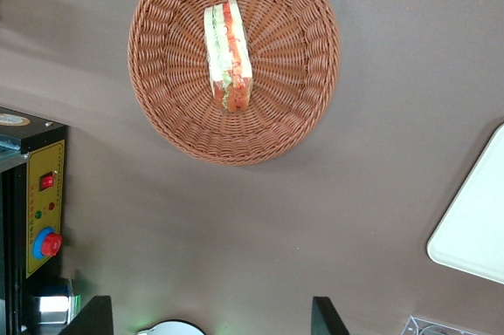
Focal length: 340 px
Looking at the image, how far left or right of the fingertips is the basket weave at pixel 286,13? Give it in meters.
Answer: 0.081 meters right
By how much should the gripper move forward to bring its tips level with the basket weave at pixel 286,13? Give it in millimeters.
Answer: 358 millimeters
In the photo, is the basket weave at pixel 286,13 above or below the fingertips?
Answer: above
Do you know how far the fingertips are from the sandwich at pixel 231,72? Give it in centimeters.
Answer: 31.1 centimeters
